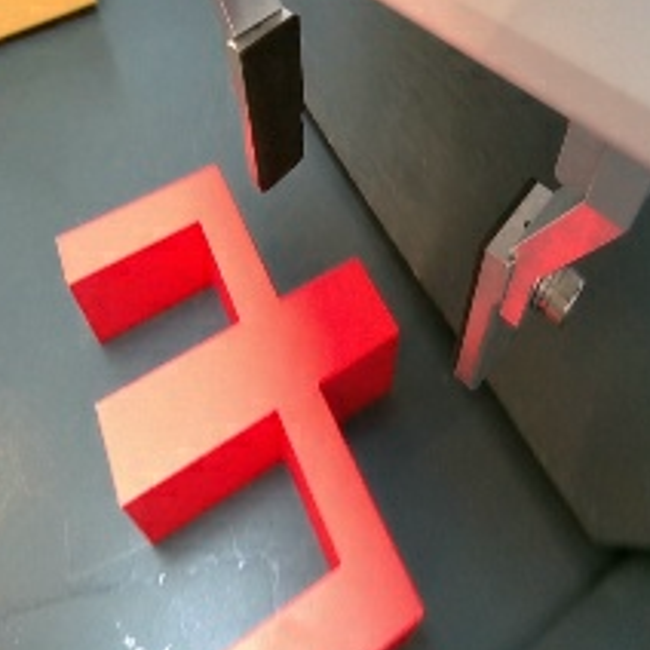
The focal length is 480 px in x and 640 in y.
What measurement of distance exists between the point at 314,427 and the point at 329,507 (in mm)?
21

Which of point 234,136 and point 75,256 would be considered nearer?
point 75,256

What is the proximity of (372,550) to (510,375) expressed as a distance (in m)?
0.079

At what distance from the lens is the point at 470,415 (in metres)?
0.189

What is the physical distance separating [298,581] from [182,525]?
4.5cm

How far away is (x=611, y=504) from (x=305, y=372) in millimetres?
109

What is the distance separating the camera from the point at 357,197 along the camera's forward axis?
0.241 m

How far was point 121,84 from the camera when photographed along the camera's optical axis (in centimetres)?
28.4

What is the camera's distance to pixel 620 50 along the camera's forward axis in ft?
0.187

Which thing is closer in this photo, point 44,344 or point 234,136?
point 44,344

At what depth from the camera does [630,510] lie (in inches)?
5.97

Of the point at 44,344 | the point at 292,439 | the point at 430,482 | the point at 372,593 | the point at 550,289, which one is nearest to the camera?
the point at 550,289

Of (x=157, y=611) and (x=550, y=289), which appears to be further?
(x=157, y=611)

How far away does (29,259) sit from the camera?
22.7 cm

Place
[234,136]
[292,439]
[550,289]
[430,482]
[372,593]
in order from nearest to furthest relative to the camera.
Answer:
[550,289] → [372,593] → [292,439] → [430,482] → [234,136]

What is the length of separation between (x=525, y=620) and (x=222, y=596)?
103 millimetres

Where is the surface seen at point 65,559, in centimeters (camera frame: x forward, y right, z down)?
(16.7, -9.1, 6.2)

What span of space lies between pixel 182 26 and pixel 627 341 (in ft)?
0.939

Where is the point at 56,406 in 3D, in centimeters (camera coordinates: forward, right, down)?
(19.3, -10.7, 2.5)

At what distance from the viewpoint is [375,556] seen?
5.38 inches

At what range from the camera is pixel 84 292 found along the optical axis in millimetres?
187

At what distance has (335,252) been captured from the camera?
0.740ft

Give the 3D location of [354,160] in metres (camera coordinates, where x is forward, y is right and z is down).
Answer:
(0.235, 0.014, -0.060)
